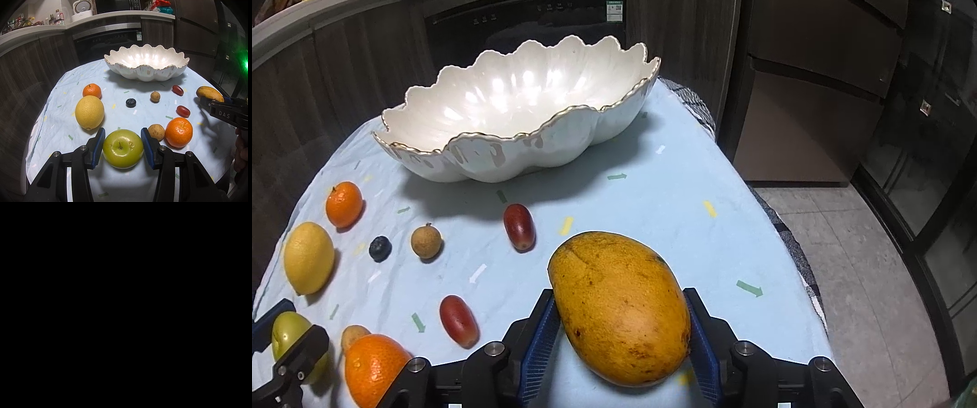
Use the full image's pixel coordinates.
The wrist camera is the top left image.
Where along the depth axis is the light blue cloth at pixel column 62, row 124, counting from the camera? 17.8cm.
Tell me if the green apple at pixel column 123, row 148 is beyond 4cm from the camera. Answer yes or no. Yes.
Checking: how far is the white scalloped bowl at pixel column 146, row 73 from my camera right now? 20.1cm.
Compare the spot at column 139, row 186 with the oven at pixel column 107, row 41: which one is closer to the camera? The spot at column 139, row 186.
